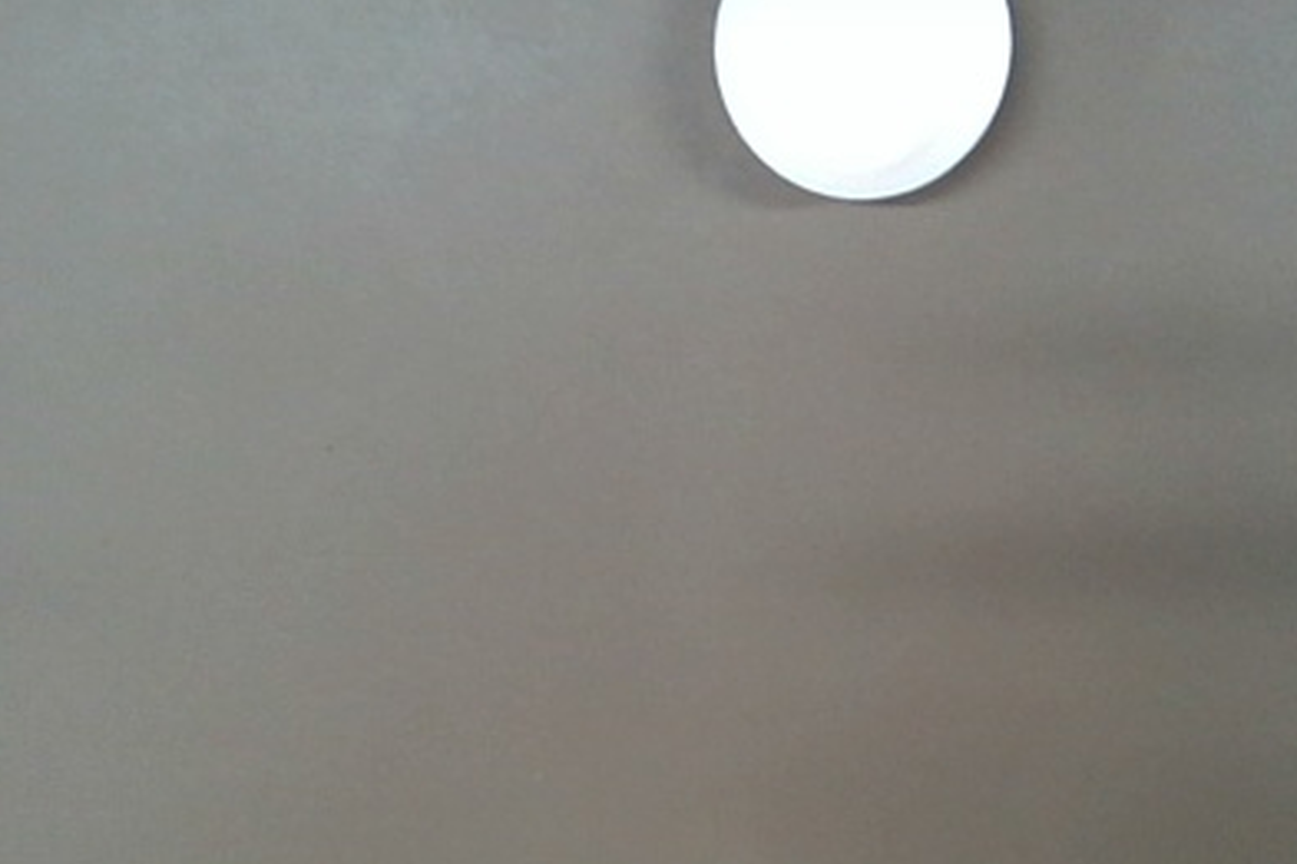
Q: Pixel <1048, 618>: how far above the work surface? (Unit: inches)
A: 0
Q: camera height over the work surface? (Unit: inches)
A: 24
